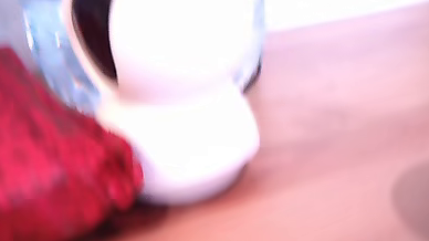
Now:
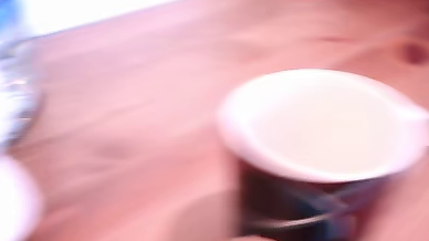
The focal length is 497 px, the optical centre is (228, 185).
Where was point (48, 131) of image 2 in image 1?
[261, 95]
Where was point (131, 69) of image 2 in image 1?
[345, 56]
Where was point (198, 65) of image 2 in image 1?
[419, 55]
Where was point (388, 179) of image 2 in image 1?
out of view
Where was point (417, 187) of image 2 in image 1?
out of view
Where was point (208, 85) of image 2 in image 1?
out of view
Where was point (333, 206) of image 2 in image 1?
out of view
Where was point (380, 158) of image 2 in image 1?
out of view
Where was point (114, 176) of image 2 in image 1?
[329, 135]
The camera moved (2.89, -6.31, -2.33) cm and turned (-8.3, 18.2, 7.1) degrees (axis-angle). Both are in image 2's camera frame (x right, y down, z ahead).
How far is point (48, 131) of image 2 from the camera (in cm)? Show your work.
Match in image 1: (261, 95)
Lens distortion: small
Corrected for the turn = (261, 95) rotated by (8.3, -18.2, -7.1) degrees = (81, 20)
Disparity in y = 20 - 131 = -111 px
Pixels from centre = 20 - 185 = -165 px
Depth = (focal length × move down - pixels from centre × move ahead) / disparity = (497 × (-6.31) - (-165) × (-2.33)) / (-111) = (-3136.07 - 384.45) / (-111) = -3520.52 / (-111) = 31.7 cm
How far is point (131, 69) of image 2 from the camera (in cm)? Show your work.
Match in image 1: (345, 56)
Lens distortion: small
Corrected for the turn = (345, 56) rotated by (8.3, -18.2, -7.1) degrees = (165, -26)
Disparity in y = -26 - 69 = -95 px
Pixels from centre = -26 - 185 = -211 px
Depth = (focal length × move down - pixels from centre × move ahead) / disparity = (497 × (-6.31) - (-211) × (-2.33)) / (-95) = (-3136.07 - 491.63) / (-95) = -3627.7 / (-95) = 38.2 cm
